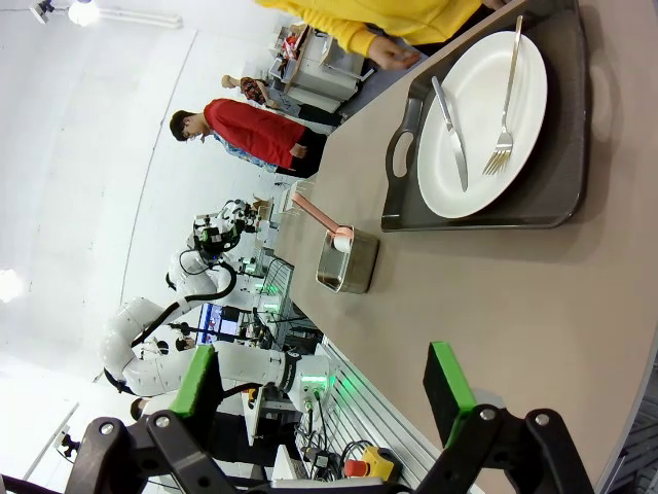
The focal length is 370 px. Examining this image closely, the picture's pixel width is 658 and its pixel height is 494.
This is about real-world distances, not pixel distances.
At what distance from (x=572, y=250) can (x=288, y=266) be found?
2305mm

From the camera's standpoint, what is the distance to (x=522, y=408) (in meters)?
0.287

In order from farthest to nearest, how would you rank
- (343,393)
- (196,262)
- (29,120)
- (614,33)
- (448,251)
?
(29,120)
(196,262)
(343,393)
(448,251)
(614,33)

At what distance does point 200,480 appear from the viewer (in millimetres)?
74

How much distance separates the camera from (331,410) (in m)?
1.060

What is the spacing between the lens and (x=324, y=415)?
1.099m

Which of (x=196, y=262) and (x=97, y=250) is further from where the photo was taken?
(x=97, y=250)

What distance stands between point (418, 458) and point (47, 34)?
6.211 metres

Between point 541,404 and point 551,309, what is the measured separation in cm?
8.5

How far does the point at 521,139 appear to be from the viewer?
1.131 ft

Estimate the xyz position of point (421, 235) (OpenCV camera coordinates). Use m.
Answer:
(0.135, -0.029, 0.544)

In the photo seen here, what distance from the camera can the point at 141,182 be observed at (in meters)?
4.471

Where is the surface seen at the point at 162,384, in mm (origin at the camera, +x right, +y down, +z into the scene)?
(-494, 384, 987)

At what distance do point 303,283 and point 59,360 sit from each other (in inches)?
205.78

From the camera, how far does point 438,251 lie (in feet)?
1.601

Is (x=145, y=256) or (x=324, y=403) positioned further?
(x=145, y=256)

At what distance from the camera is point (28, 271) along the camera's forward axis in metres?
4.024

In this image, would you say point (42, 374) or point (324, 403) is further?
point (42, 374)

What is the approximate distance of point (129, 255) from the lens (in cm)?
459.9

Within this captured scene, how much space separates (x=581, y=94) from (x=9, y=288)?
591.8 cm

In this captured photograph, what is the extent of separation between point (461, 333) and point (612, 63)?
1.099 ft

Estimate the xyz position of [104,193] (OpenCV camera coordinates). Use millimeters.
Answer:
(-3004, -807, 4314)

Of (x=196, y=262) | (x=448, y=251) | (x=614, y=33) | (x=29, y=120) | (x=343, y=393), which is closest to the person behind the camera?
(x=614, y=33)
